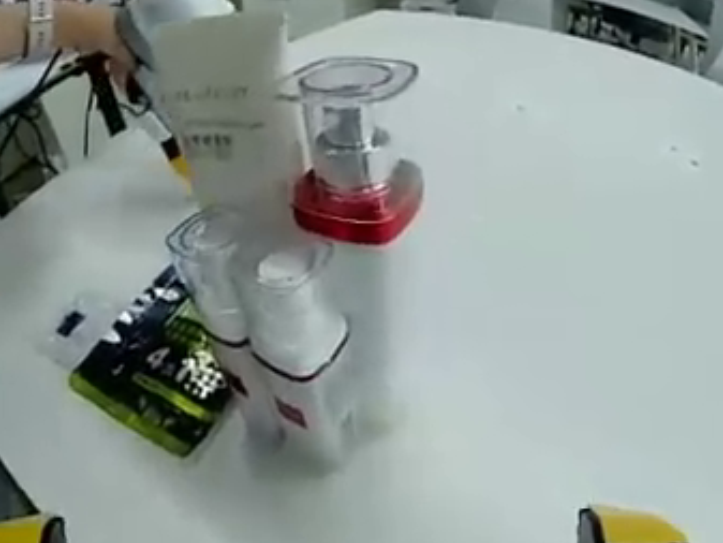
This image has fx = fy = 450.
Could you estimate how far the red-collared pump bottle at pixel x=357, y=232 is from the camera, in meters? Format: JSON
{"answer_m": 0.138}

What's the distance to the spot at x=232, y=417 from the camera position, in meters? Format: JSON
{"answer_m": 0.227}

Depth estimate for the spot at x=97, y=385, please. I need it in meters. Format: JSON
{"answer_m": 0.243}

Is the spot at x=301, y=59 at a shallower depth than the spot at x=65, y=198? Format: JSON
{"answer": false}

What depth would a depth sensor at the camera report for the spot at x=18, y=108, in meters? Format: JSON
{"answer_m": 0.425}

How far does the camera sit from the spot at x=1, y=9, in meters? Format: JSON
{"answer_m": 0.229}

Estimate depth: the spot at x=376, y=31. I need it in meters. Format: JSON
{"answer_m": 0.869}

